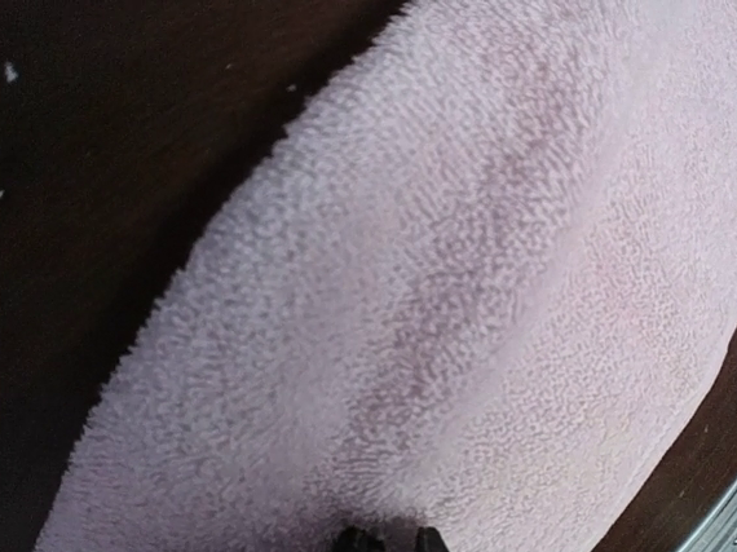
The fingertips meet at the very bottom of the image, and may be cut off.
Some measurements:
The along-axis distance from the fingertips to the towel seen at (455, 317) works out to 0.6 inches.
The gripper is lined up with the towel seen at (455, 317) once it moves 0.5 inches right and 2.1 inches up.
